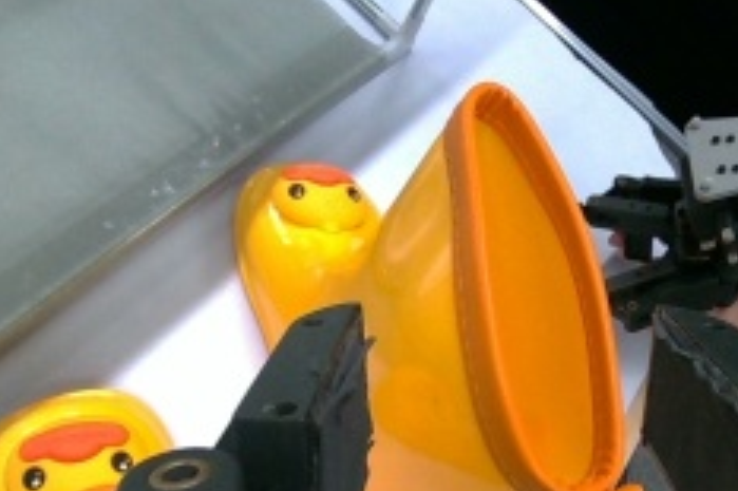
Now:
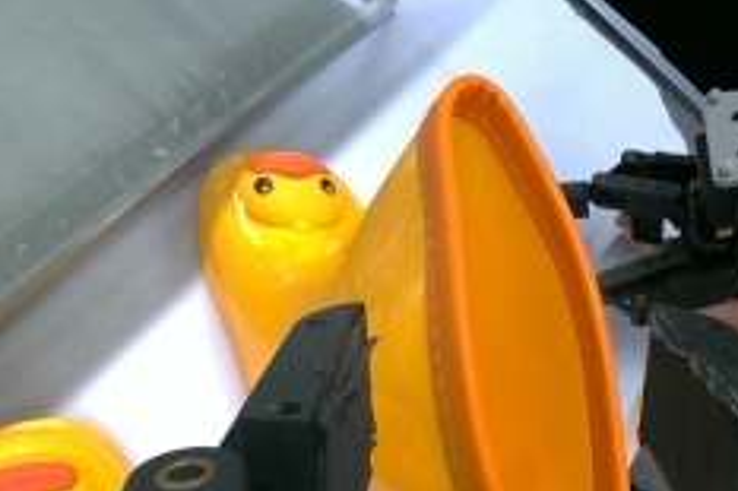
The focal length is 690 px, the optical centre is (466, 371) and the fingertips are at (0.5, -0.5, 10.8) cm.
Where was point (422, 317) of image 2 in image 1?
[449, 293]
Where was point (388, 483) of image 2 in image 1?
[412, 447]
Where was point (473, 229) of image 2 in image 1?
[488, 213]
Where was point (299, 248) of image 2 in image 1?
[326, 247]
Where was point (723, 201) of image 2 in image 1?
[705, 215]
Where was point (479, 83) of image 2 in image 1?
[496, 89]
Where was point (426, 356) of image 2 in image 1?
[453, 325]
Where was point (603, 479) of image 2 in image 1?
[601, 416]
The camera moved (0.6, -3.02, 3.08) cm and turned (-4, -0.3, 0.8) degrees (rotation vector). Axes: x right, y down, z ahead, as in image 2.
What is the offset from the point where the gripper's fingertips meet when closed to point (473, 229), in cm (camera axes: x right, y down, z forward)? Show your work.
In image 1: (488, 213)
Lens distortion: small
Without the rotation = (488, 213) rotated by (4, 0.3, -0.8) degrees = (489, 161)
Parallax in y = 161 - 229 = -68 px
Pixels from centre = 161 - 371 = -210 px
Depth = (focal length * move down - pixels from centre * move ahead) / parallax = (690 * (-3.02) - (-210) * 3.08) / (-68) = (-2083.8 - (-646.8)) / (-68) = -1437 / (-68) = 21.1 cm
Right of the camera = (x - centre x) * depth / focal length = (473 - 466) * 21.1 / 690 = 0.2 cm
Down from the camera = (y - centre y) * depth / focal length = (229 - 371) * 21.1 / 690 = -4.3 cm
Offset = (right, down, depth) - fingertips = (0.2, -4.3, 21.1) - (0.5, -0.5, 10.8) = (-0.3, -3.8, 10.3) cm
Between the fingers? no
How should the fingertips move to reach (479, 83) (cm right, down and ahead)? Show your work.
In image 1: (496, 89)
Lens distortion: small
Without the rotation = (496, 89) rotated by (4, 0.3, -0.8) degrees = (496, 31)
Parallax in y = 31 - 83 = -52 px
Pixels from centre = 31 - 371 = -340 px
Depth = (focal length * move down - pixels from centre * move ahead) / parallax = (690 * (-3.02) - (-340) * 3.08) / (-52) = (-2083.8 - (-1047.2)) / (-52) = -1036.6 / (-52) = 19.9 cm
Right of the camera = (x - centre x) * depth / focal length = (479 - 466) * 19.9 / 690 = 0.4 cm
Down from the camera = (y - centre y) * depth / focal length = (83 - 371) * 19.9 / 690 = -8.3 cm
Offset = (right, down, depth) - fingertips = (0.4, -8.3, 19.9) - (0.5, -0.5, 10.8) = (-0.1, -7.8, 9.1) cm
Between the fingers? no
